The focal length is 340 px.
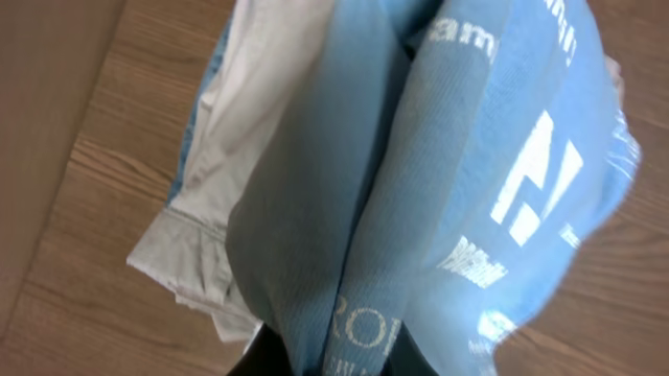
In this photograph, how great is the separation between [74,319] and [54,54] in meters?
0.294

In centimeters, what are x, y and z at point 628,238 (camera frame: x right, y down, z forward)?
(26.7, 4.5, 30.6)

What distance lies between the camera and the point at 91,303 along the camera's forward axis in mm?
368

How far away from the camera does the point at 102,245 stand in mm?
366

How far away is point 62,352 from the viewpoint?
0.373 metres

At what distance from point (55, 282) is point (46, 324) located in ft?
0.159

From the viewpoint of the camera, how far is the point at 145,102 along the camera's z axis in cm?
36.0

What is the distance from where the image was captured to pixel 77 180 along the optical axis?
37.0 centimetres

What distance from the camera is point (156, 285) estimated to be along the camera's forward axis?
0.360 metres

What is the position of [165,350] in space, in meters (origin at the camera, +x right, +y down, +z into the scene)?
(-0.180, 0.171, 0.357)

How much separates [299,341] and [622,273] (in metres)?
0.364

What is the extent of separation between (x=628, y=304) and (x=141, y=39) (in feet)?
1.795

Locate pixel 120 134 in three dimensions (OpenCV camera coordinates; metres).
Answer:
(-0.232, -0.059, 0.363)

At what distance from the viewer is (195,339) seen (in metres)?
0.353

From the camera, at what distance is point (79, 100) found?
0.370 metres

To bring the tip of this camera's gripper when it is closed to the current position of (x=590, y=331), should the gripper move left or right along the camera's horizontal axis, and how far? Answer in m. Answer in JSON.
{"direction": "right", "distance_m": 0.235}

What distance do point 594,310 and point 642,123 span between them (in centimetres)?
17.6

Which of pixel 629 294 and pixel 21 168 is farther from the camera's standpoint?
pixel 21 168

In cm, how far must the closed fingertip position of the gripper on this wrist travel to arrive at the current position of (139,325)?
35.6

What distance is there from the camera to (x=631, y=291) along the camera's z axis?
1.002 ft

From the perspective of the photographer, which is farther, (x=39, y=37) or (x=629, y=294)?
(x=39, y=37)

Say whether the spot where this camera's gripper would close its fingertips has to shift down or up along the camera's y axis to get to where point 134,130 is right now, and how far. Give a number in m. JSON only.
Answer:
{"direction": "up", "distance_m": 0.097}

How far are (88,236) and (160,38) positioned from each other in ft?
0.752

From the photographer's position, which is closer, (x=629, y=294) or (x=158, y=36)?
(x=629, y=294)

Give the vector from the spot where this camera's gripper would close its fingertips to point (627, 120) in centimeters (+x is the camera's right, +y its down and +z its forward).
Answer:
(26.7, -9.6, 21.0)
